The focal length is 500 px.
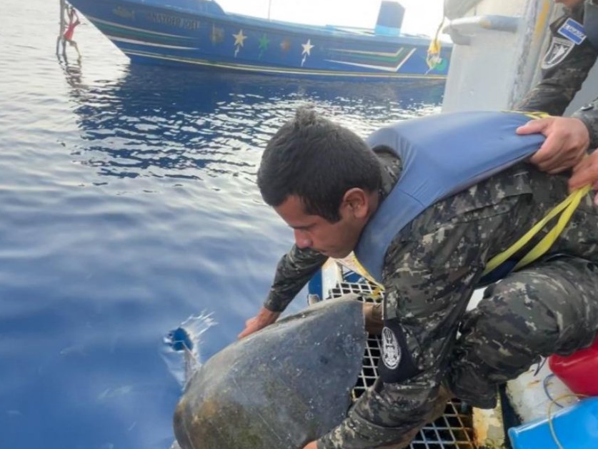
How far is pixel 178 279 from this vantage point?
4339mm

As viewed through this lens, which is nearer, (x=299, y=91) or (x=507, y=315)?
(x=507, y=315)

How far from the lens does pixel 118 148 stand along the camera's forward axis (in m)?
7.62

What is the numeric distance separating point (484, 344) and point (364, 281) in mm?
1898

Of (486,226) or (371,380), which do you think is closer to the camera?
(486,226)

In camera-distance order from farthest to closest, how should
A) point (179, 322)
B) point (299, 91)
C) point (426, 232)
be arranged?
point (299, 91)
point (179, 322)
point (426, 232)

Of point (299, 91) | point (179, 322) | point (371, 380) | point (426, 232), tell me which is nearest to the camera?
point (426, 232)

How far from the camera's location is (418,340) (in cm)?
179

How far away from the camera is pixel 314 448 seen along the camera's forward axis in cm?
216

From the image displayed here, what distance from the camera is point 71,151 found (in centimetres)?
704

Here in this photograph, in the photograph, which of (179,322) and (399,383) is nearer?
(399,383)

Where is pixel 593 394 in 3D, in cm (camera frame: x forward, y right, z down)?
(214, 130, 75)

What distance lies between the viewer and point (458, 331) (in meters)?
2.22

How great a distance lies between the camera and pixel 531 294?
190 centimetres

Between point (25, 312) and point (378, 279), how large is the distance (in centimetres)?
286

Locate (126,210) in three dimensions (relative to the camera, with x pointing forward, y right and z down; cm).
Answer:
(548, -188, -14)

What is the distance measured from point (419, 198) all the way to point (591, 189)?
0.80 meters

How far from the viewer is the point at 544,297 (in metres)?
1.88

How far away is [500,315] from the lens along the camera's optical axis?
1915 mm

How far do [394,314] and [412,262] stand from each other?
20 cm

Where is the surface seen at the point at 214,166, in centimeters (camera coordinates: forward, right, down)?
(753, -126, -86)

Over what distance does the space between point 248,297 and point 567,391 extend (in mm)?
2577

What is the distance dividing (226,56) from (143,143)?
320 inches
